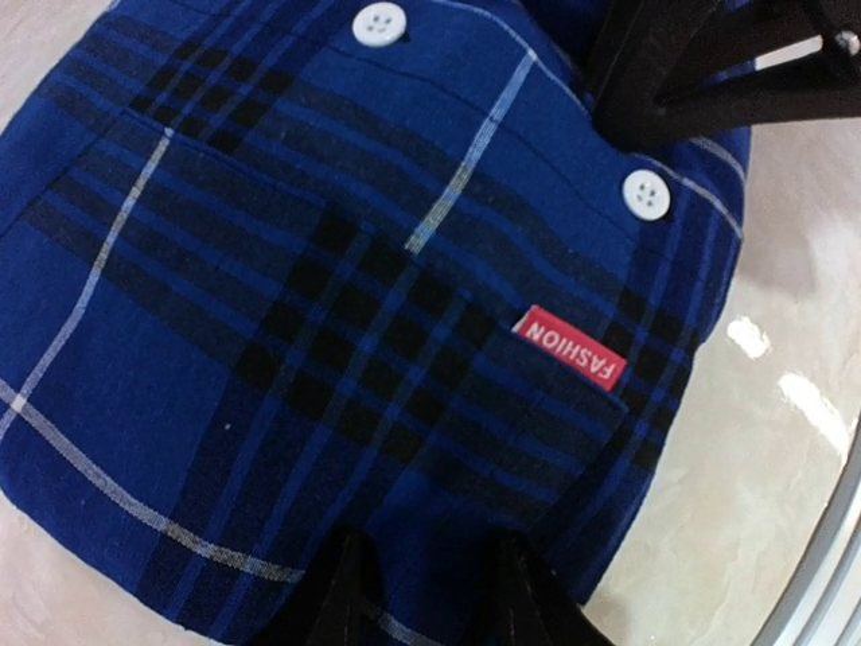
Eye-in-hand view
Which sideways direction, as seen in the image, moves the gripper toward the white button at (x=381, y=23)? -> left
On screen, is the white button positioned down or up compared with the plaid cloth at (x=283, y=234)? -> up
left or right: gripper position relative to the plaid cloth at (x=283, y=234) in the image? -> right
